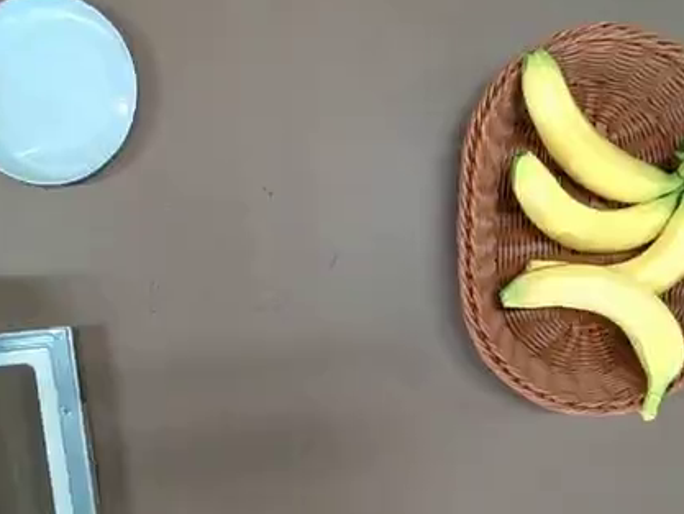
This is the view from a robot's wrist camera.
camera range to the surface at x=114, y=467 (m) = 0.627
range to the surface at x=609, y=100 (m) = 0.564
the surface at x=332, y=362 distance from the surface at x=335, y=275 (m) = 0.084
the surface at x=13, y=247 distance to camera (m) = 0.634
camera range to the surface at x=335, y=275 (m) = 0.606
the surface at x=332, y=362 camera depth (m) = 0.607
